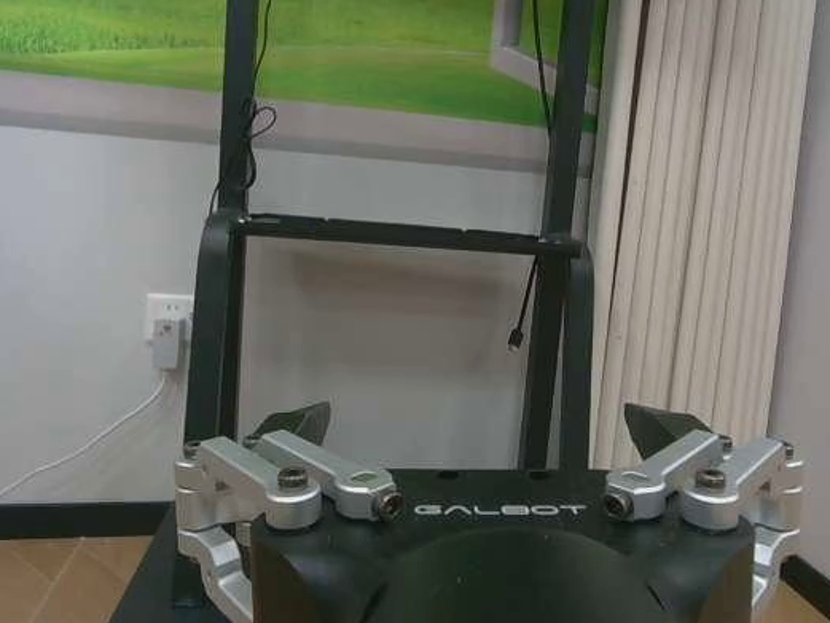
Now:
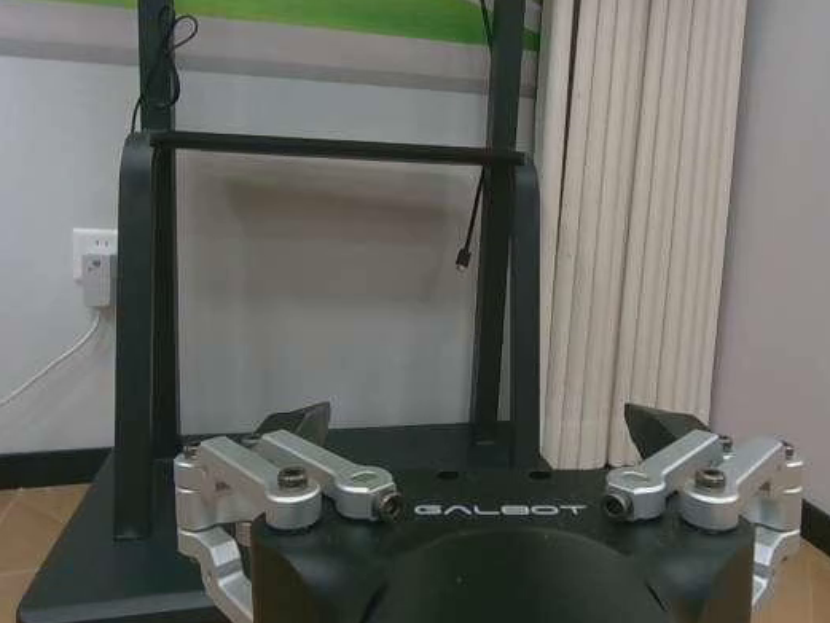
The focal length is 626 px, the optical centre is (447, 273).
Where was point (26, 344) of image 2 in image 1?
[98, 400]
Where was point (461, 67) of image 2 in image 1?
[520, 148]
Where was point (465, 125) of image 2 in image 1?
[522, 203]
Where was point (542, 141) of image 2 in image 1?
[596, 225]
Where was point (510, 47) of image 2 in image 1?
[569, 132]
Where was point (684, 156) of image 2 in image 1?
[739, 242]
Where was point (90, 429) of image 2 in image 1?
[152, 483]
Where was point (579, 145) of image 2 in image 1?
[634, 230]
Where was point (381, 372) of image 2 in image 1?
[429, 440]
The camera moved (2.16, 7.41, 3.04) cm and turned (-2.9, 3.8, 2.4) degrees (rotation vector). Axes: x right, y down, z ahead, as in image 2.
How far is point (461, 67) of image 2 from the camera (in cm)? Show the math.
Same point in image 1: (520, 148)
Lens distortion: small
With the camera's turn undone = (520, 148) rotated by (2.9, -3.8, -2.4) degrees = (473, 113)
Parallax in y = 113 - 67 = 46 px
Pixels from centre = 113 - 273 = -160 px
Depth = (focal length · move down - pixels from centre · move ahead) / parallax = (626 · 7.41 - (-160) · 3.04) / 46 = (4638.66 - (-486.4)) / 46 = 5125.06 / 46 = 111.4 cm
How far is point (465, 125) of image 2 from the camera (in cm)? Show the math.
Same point in image 1: (522, 203)
Lens distortion: small
With the camera's turn undone = (522, 203) rotated by (2.9, -3.8, -2.4) degrees = (477, 169)
Parallax in y = 169 - 125 = 44 px
Pixels from centre = 169 - 273 = -104 px
Depth = (focal length · move down - pixels from centre · move ahead) / parallax = (626 · 7.41 - (-104) · 3.04) / 44 = (4638.66 - (-316.16)) / 44 = 4954.82 / 44 = 112.6 cm
